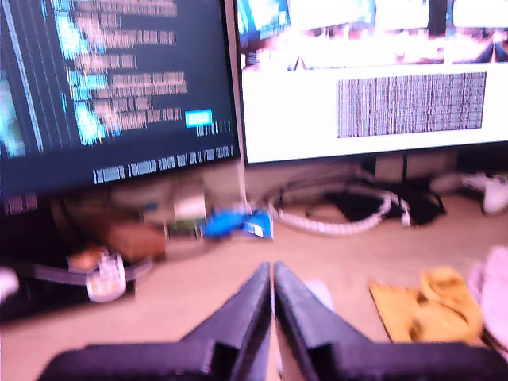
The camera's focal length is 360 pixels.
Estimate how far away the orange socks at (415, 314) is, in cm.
33.7
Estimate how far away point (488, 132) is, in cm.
66.3
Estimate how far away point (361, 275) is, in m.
0.397
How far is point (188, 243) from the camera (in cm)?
44.8
